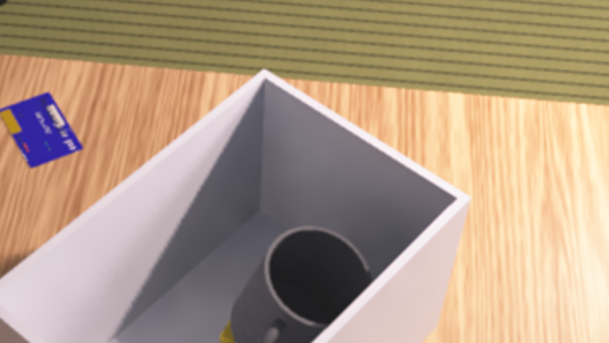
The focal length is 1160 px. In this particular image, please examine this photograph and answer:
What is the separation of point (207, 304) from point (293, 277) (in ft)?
0.29

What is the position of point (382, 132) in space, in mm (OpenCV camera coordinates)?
(75, -37, 1132)

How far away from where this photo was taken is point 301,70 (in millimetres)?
2077

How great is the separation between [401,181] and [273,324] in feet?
0.49

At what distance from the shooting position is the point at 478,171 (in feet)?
3.63

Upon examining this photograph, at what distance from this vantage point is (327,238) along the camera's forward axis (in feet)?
2.91

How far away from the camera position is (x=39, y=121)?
3.664 ft

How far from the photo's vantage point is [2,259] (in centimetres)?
100.7

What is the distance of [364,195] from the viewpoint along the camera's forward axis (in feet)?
3.07

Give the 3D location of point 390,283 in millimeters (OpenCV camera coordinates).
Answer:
(60, 78, 814)

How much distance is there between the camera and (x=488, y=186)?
1.09 m

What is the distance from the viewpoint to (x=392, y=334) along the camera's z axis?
34.94 inches

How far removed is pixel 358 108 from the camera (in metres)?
1.15

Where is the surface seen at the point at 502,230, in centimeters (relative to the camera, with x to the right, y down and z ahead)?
(17.9, 5.3, 106.0)
